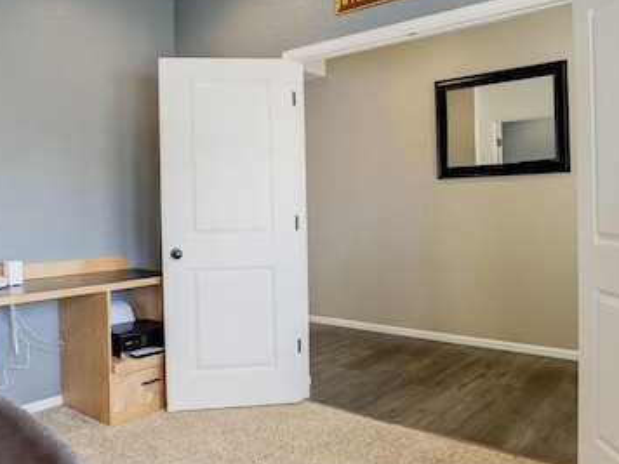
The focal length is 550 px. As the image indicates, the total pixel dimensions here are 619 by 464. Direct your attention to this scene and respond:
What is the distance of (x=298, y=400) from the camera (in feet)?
10.8

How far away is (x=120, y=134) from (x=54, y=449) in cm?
330

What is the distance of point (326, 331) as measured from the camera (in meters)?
5.21

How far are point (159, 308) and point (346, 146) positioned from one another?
2706 millimetres

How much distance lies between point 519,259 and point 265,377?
7.59 ft

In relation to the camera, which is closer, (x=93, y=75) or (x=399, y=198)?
(x=93, y=75)

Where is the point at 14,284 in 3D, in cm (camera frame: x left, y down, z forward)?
(159, 28, 277)

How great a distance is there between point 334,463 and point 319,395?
95 centimetres

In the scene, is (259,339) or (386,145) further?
(386,145)

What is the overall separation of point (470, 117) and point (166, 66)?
2591mm

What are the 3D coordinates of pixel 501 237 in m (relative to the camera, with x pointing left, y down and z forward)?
(-1.47, 0.04, 4.54)

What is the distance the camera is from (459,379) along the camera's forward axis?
379 cm

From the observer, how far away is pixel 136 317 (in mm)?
3377

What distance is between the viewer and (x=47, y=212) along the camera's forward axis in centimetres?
311

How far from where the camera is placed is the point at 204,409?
3.13 m

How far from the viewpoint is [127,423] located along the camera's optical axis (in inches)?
114

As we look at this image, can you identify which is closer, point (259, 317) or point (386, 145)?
point (259, 317)

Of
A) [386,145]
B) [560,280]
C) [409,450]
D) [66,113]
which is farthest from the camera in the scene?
[386,145]

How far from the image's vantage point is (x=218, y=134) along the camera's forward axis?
313 centimetres

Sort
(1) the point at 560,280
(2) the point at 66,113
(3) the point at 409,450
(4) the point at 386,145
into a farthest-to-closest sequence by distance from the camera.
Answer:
(4) the point at 386,145 → (1) the point at 560,280 → (2) the point at 66,113 → (3) the point at 409,450

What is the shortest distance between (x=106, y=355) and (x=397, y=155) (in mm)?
3142

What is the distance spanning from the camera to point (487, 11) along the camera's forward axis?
2.66 meters

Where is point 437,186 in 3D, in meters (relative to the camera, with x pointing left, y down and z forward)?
(-1.05, -0.38, 4.82)
